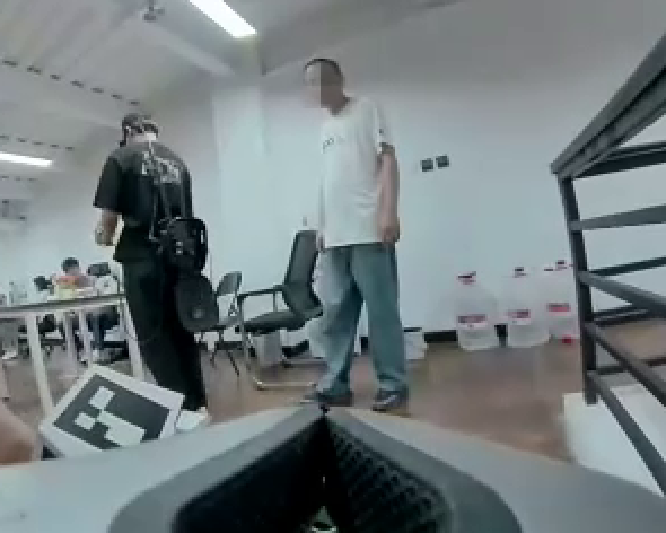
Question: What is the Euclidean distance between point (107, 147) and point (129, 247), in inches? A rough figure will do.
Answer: 123 in

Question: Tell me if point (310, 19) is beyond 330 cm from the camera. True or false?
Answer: false

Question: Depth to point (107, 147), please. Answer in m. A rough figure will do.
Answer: 3.47 m

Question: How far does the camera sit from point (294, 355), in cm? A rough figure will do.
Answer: 262 cm

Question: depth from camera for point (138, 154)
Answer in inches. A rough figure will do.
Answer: 50 in

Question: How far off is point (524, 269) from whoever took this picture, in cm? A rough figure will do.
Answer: 194 cm

